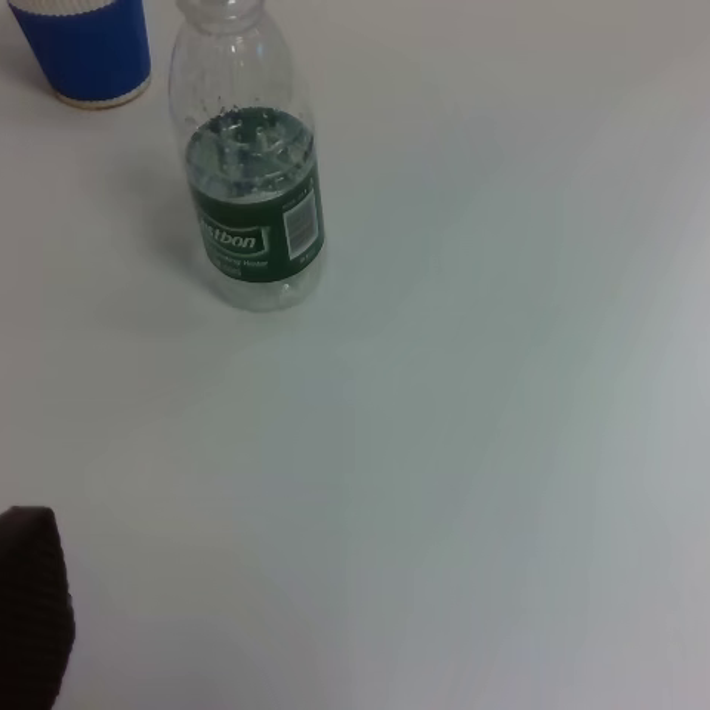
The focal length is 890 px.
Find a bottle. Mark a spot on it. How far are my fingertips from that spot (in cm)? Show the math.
Where the fingertips would meet: at (452, 589), depth: about 12.0 cm
Bottle: at (241, 117), depth: about 36.1 cm
Ahead = object depth - fingertip depth = 36.1 - 12.0 = 24.1 cm
Right of the fingertips: about -7.5 cm
Down from the fingertips: about -12.8 cm
Distance = sqrt(ahead^2 + right^2 + down^2) = sqrt(24.1^2 + (-7.5)^2 + (-12.8)^2) = 28.3 cm
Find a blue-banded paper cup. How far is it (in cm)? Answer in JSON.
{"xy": [88, 43], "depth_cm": 49.5}
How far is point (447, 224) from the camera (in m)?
0.489
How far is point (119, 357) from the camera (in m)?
0.430
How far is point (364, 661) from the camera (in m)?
0.345
